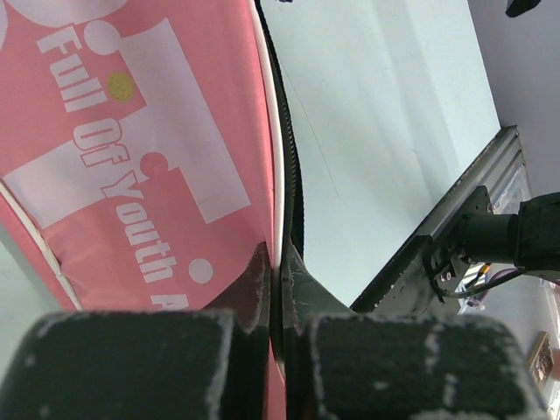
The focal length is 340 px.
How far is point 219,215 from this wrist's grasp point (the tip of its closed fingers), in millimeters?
38

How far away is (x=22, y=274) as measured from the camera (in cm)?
17.1

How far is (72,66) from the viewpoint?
16.7cm

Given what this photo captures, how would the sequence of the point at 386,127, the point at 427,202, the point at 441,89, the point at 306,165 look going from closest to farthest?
the point at 306,165 → the point at 386,127 → the point at 427,202 → the point at 441,89

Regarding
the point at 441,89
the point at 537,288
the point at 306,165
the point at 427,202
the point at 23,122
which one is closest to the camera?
the point at 23,122

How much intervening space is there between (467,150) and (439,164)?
0.295ft

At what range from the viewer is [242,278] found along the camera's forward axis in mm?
104

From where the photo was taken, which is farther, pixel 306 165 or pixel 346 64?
pixel 346 64

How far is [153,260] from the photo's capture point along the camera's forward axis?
177 mm

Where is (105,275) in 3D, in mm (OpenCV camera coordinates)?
(-91, 34, 176)

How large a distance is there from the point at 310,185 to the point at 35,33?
20.7cm

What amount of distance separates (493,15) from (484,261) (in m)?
0.424

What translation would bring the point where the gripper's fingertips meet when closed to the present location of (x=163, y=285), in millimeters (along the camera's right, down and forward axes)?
(-60, 22, 29)

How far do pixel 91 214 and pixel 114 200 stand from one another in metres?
0.014

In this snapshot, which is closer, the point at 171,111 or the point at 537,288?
the point at 171,111

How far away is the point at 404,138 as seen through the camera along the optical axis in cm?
39.6

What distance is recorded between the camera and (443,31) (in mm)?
470

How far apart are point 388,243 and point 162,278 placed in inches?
10.25

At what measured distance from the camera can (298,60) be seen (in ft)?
0.979

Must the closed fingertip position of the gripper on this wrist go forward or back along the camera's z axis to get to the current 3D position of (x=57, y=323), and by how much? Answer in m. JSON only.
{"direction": "back", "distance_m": 0.115}

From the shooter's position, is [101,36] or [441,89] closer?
[101,36]

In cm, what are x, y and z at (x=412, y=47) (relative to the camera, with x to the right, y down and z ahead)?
(16.3, -20.0, 41.9)

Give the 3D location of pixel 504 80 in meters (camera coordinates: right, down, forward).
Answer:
(0.399, -0.230, 0.602)

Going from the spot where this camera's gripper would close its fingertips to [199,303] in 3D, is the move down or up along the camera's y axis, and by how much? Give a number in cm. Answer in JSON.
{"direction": "down", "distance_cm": 3.1}

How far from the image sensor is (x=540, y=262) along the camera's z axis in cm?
36.6

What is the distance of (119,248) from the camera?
177mm

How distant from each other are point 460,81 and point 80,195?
0.520 metres
